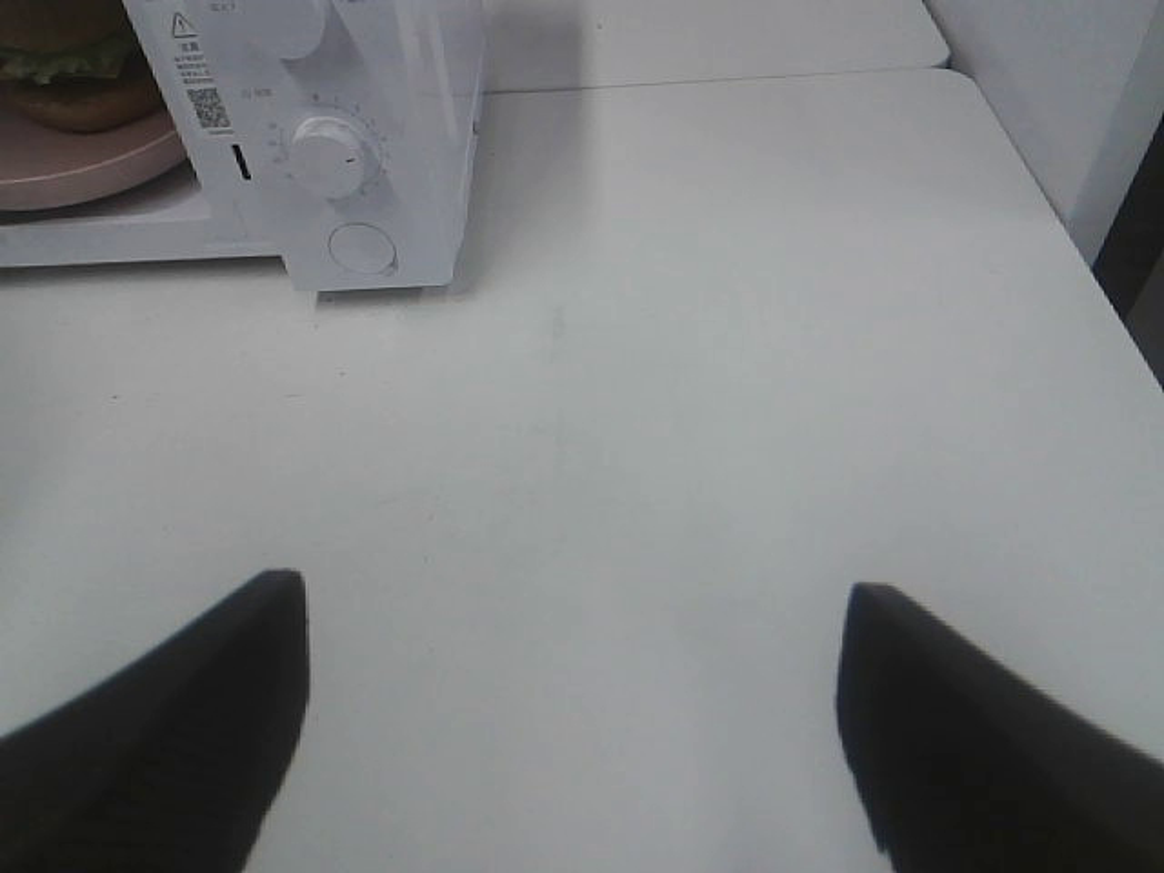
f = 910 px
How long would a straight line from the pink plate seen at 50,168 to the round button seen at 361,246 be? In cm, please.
Roughly 18.2 cm.
